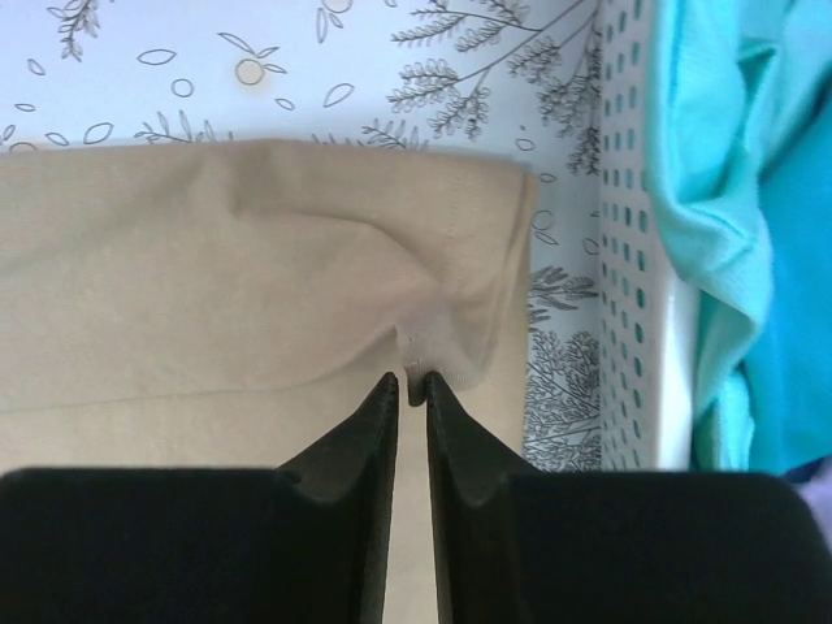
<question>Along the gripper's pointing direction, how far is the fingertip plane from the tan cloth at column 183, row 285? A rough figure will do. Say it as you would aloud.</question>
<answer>Forty-six millimetres.</answer>
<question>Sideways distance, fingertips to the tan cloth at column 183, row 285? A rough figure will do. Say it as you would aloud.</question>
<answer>Eighty-three millimetres left.</answer>
